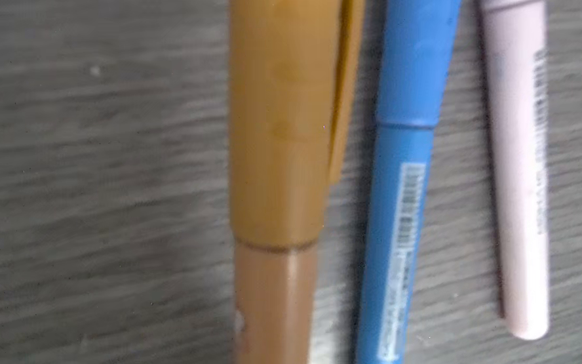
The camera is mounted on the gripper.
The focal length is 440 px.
- the spot at x=38, y=199 z distance from camera: 0.077 m
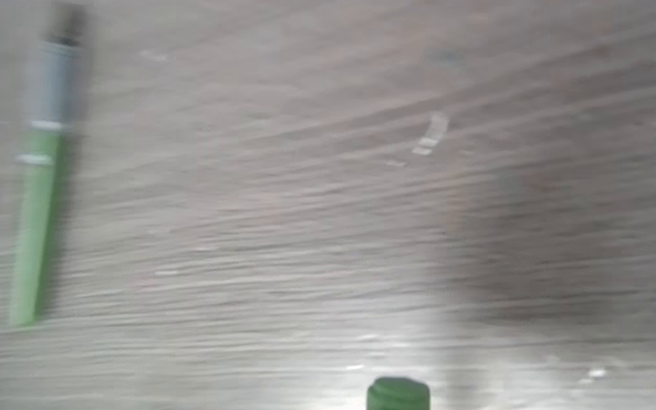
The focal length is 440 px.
- the spot at x=97, y=153 z distance from camera: 0.187 m
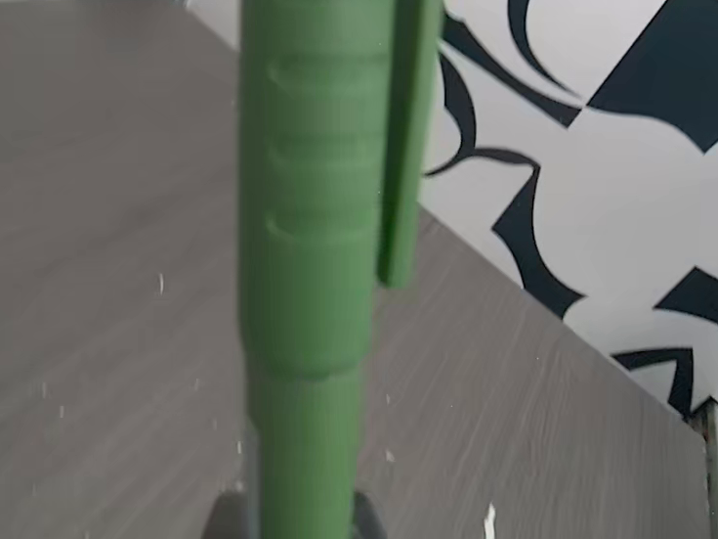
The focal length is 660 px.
- the spot at x=688, y=317 z distance from camera: 0.711 m
